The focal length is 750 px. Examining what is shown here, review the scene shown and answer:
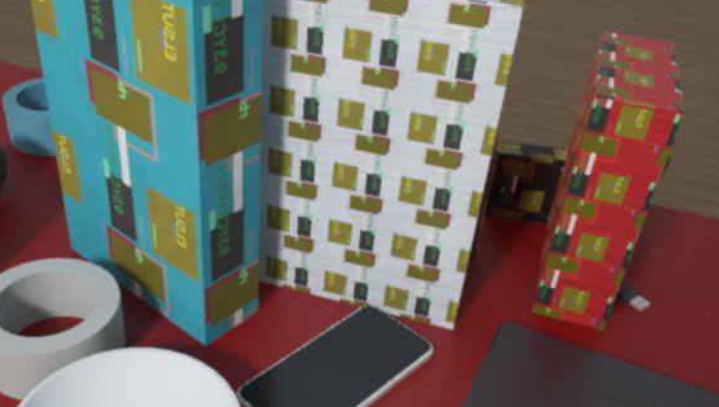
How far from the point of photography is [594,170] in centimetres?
58.0

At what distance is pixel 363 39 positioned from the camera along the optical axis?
1.715ft

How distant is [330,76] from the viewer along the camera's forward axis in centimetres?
54.4

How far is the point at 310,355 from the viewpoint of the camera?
58.2 centimetres

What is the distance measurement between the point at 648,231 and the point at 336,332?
0.371 meters

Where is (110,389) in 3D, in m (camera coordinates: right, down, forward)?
(-0.178, 0.133, 0.524)

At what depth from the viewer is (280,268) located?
2.132ft

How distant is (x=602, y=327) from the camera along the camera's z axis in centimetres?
65.1

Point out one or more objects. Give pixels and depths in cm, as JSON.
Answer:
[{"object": "box", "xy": [525, 181], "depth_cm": 76.0}, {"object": "USB stick", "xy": [632, 297], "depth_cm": 68.2}]

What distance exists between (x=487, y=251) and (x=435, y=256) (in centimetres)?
14.8

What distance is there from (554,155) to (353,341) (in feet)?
0.963

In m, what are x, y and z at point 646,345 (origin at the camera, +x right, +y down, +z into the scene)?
(0.239, 0.119, 0.642)

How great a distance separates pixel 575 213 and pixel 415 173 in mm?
136

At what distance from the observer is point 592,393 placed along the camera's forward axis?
22.56 inches

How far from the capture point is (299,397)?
0.546m
